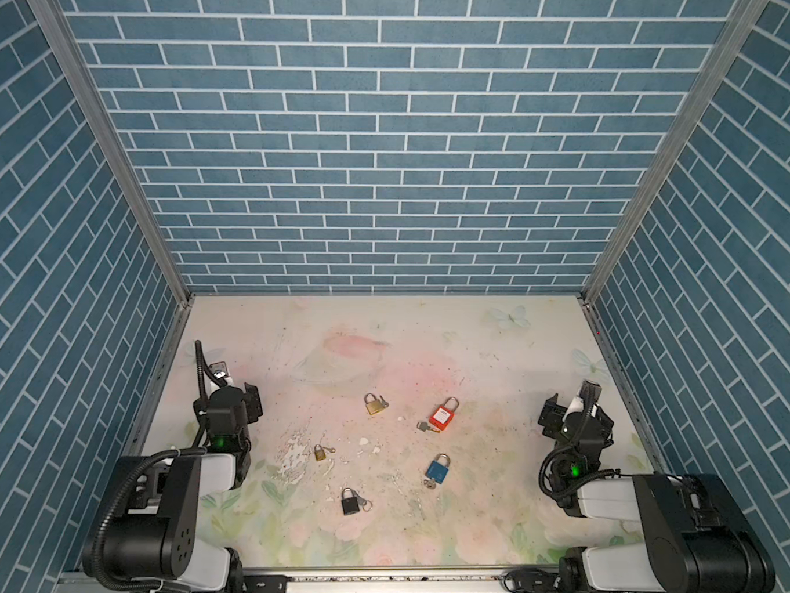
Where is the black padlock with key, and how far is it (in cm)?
(351, 503), 85.5 cm
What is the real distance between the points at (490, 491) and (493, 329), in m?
0.449
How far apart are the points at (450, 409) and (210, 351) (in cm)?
62.5
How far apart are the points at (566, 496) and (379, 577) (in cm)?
36.7
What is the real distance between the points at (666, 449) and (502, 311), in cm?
50.3
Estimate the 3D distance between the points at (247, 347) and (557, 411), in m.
0.752
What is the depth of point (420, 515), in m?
0.845
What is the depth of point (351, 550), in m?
0.807
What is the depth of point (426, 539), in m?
0.822
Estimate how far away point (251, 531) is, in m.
0.828
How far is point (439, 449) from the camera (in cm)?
94.3
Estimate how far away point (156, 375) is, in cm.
111.8
